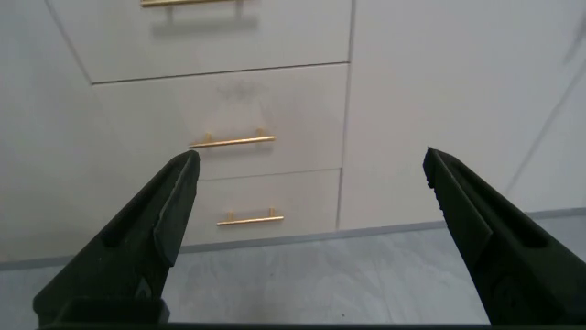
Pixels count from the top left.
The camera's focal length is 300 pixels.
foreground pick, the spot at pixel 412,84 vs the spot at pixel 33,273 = the spot at pixel 412,84
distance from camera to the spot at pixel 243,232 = 0.761 m
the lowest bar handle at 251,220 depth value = 0.711 m
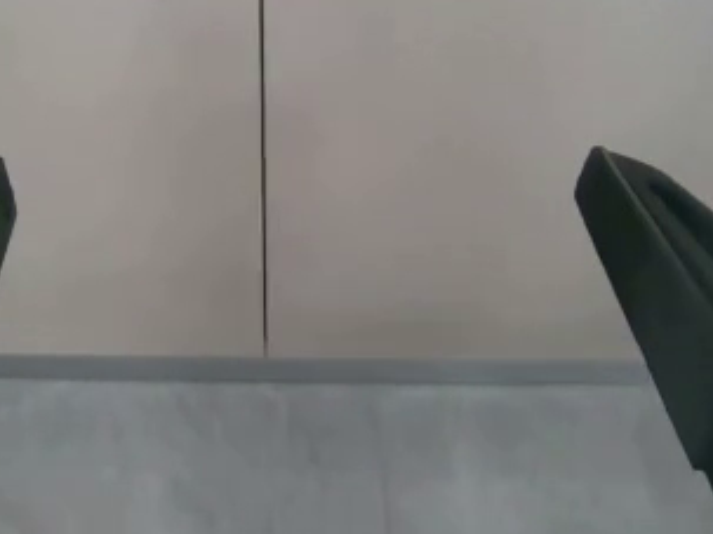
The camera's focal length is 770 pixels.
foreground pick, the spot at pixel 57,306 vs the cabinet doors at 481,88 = the cabinet doors at 481,88
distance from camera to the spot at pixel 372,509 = 0.754 m
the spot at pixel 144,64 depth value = 0.501 m
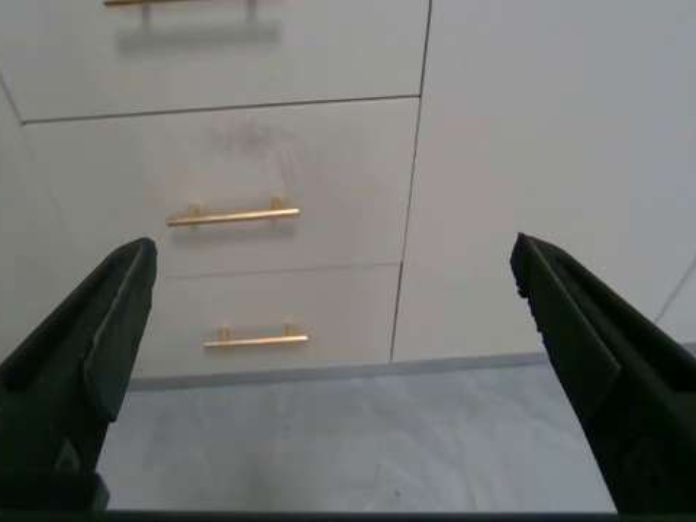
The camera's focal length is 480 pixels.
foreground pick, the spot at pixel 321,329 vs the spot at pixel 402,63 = the spot at pixel 402,63
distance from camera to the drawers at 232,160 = 0.507 m
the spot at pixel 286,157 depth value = 0.514 m
